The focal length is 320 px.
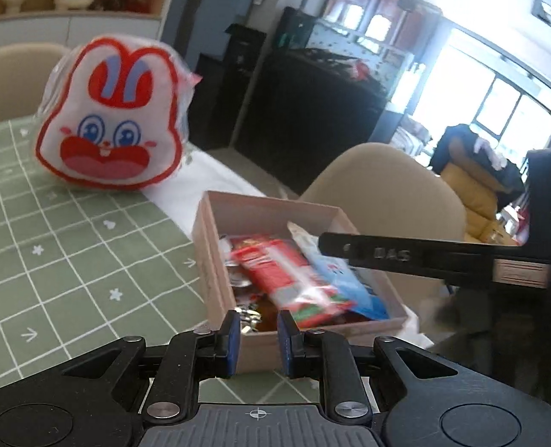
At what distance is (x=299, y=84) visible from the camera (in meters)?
2.052

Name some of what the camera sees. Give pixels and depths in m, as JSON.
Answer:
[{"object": "white-and-red rabbit-faced plastic bag", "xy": [113, 115], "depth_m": 0.339}, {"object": "green checked tablecloth", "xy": [21, 258], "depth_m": 0.261}, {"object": "open pale cardboard box", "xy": [213, 275], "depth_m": 0.288}, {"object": "bare white strip", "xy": [209, 177], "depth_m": 0.511}]

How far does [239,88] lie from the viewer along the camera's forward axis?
7.320 ft

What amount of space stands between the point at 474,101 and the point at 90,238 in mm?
4821

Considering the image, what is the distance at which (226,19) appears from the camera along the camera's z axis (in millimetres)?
2345

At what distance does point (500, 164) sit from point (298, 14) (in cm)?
174.7

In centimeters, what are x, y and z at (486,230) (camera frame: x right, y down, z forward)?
(140.6, 2.7, 178.6)

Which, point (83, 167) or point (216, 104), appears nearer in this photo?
point (83, 167)

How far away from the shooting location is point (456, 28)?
334.5 cm

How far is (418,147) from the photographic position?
3.701m

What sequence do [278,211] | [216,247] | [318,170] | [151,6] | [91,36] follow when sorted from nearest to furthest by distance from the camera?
[216,247] < [278,211] < [91,36] < [151,6] < [318,170]

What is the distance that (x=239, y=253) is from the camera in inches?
14.14

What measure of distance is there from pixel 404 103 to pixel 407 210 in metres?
1.605

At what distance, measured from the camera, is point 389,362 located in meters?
0.077

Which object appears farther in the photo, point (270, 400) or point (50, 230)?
point (50, 230)

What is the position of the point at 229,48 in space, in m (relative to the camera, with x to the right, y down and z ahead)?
(-0.326, -1.310, 2.103)

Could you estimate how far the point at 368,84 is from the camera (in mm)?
1824

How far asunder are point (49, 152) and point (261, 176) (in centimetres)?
205.9
